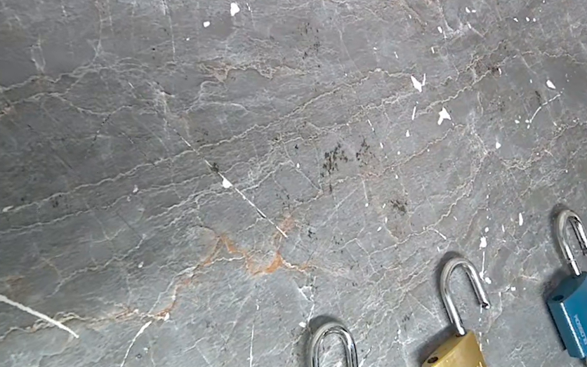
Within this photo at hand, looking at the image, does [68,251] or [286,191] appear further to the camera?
[286,191]

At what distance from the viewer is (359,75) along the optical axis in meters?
0.249

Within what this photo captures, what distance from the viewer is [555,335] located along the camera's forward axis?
287mm

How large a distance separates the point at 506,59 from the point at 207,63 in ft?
0.677

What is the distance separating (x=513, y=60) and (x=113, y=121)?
0.257 m

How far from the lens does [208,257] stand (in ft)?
0.658

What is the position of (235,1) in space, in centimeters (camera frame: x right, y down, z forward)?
(-2.7, -8.2, 22.2)

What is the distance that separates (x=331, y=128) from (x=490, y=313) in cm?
13.5

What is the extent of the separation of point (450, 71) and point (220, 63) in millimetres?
145

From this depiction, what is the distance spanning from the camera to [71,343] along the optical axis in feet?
0.576

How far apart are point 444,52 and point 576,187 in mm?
136

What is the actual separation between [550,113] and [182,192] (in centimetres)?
26.0

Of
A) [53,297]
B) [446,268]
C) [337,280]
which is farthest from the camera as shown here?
[446,268]

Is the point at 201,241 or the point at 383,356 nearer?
the point at 201,241

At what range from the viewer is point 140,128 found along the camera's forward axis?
0.195m

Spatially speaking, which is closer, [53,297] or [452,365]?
[53,297]

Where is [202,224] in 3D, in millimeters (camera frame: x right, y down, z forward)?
(-38, 15, 201)

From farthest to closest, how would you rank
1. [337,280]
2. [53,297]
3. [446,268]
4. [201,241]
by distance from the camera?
[446,268] → [337,280] → [201,241] → [53,297]

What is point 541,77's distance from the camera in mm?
320

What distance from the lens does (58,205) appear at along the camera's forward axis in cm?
17.9

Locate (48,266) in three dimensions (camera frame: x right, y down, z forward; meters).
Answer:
(-0.087, 0.027, 0.175)

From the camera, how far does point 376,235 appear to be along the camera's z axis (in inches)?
9.40

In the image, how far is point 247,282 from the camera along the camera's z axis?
20.6cm
